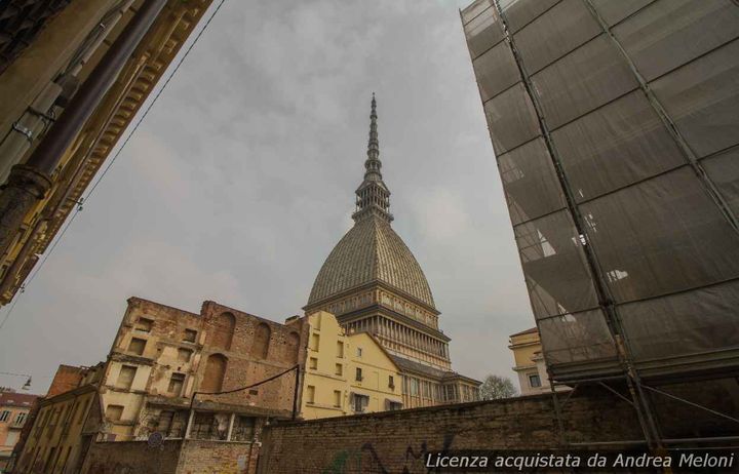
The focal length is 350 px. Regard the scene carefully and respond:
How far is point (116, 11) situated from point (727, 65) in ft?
47.6

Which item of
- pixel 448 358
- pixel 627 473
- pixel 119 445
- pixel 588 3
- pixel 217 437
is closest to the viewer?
pixel 627 473

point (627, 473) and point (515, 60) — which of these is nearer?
point (627, 473)

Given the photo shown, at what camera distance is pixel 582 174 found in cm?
1106

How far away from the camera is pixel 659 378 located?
7660 millimetres

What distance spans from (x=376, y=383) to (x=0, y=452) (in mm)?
63202

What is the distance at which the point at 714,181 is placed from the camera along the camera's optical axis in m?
8.66

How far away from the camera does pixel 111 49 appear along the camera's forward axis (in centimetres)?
543

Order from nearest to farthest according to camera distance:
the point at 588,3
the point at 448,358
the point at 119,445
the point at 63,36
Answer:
the point at 63,36
the point at 588,3
the point at 119,445
the point at 448,358

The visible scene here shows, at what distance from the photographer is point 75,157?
12055 millimetres

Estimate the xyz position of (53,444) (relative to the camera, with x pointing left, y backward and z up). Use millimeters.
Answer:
(24237, -26797, -15961)

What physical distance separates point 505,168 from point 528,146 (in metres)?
1.09

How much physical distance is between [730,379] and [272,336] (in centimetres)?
2912

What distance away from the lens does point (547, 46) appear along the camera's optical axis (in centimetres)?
1420

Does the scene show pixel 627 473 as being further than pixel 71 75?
Yes

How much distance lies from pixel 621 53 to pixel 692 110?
343 centimetres

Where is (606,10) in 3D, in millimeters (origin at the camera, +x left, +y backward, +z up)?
(-8877, -13094, 8492)

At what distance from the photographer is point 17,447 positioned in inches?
1417

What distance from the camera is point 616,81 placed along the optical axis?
1166 cm

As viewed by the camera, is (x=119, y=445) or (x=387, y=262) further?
(x=387, y=262)

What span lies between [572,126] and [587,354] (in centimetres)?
764

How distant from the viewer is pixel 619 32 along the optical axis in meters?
12.3

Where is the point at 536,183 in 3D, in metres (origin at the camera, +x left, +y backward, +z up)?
(-5.70, -11.92, 1.84)
